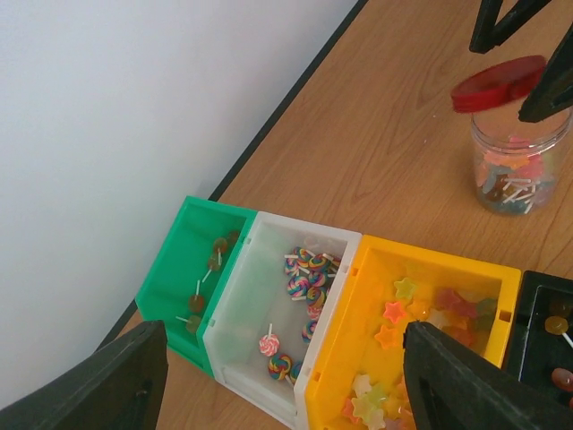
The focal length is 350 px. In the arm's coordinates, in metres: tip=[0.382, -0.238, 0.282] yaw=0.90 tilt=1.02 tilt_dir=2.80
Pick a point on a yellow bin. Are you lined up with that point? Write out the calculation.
Yellow bin: pixel (351, 353)
Spot straight below the gripper: (431, 389)
Offset right in the image ≈ -0.056 m
Offset up in the image ≈ 0.029 m
Image right, in the arm's axes = (cos(yaw), sin(yaw)) = (cos(0.90), sin(0.90)) = (0.622, 0.783)
Image up, in the arm's axes = (-sin(yaw), cos(yaw)) = (-0.783, 0.622)
Move = offset right × image right + offset up × image up = -0.056 × (0.622, 0.783) + 0.029 × (-0.783, 0.622) = (-0.058, -0.026) m
Target = tip + move = (0.382, -0.238) + (-0.058, -0.026) = (0.324, -0.264) m
Length of the move = √((-0.058)² + (-0.026)²) = 0.064 m
Lined up (within 0.02 m)? 0.064 ≥ 0.02, so no
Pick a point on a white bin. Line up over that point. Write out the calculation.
White bin: pixel (255, 300)
Spot straight below the gripper: (431, 389)
Offset right in the image ≈ -0.161 m
Offset up in the image ≈ 0.090 m
Image right, in the arm's axes = (cos(yaw), sin(yaw)) = (cos(0.90), sin(0.90)) = (0.622, 0.783)
Image up, in the arm's axes = (-sin(yaw), cos(yaw)) = (-0.783, 0.622)
Move = offset right × image right + offset up × image up = -0.161 × (0.622, 0.783) + 0.090 × (-0.783, 0.622) = (-0.171, -0.070) m
Target = tip + move = (0.382, -0.238) + (-0.171, -0.070) = (0.211, -0.308) m
Length of the move = √((-0.171)² + (-0.070)²) = 0.185 m
Already lined up (within 0.02 m)? 0.185 ≥ 0.02, so no
